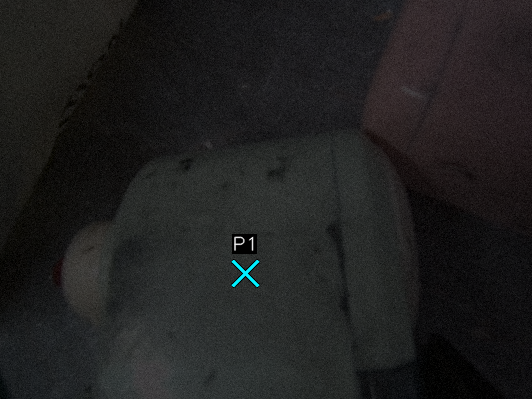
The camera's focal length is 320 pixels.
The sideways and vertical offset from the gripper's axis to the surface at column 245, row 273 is 1.1 centimeters left and 4.7 centimeters up.
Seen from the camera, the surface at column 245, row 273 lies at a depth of 6.0 centimeters.
